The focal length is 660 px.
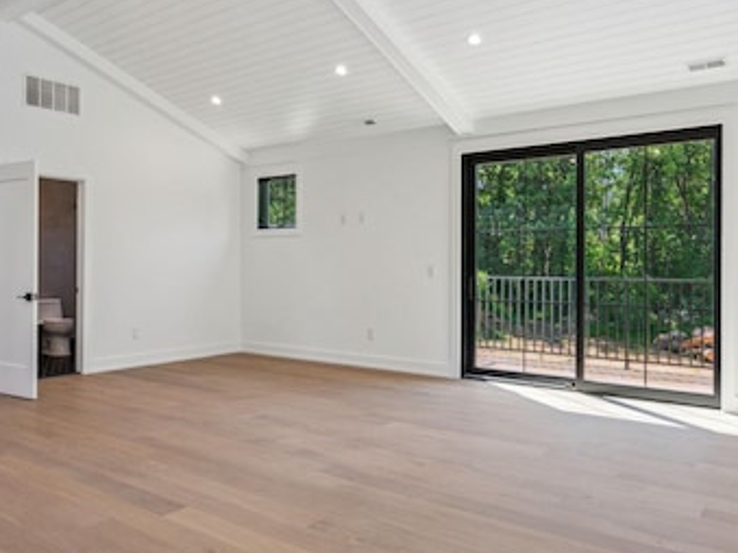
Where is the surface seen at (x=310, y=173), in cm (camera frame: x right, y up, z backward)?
(-72, 123, -782)

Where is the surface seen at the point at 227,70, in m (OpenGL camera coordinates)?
(-1.39, 2.00, -6.37)

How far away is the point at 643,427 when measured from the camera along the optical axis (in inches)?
187

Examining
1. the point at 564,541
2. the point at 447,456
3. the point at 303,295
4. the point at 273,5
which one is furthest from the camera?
the point at 303,295

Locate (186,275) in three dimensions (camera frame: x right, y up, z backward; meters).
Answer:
(-2.20, 0.01, -7.74)

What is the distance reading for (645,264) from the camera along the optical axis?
577 centimetres

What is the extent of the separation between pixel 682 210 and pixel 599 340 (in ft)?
4.25

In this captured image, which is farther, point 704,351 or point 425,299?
point 425,299

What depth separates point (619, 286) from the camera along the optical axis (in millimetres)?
5888

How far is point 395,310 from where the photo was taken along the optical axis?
23.4 feet

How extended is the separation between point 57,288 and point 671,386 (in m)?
6.64

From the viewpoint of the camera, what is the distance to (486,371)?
21.9 ft

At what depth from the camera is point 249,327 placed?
8.41 meters

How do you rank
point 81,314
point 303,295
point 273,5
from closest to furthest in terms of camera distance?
point 273,5 < point 81,314 < point 303,295

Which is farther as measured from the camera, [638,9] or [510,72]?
[510,72]

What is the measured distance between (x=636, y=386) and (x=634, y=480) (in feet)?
7.95

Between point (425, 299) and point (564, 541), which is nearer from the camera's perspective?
point (564, 541)

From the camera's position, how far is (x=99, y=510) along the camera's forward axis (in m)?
2.96

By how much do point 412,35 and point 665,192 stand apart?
8.12 ft

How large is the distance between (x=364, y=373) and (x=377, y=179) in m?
2.11

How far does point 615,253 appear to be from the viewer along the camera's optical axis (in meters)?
5.89

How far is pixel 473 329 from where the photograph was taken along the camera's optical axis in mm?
6735

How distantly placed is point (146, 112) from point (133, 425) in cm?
403
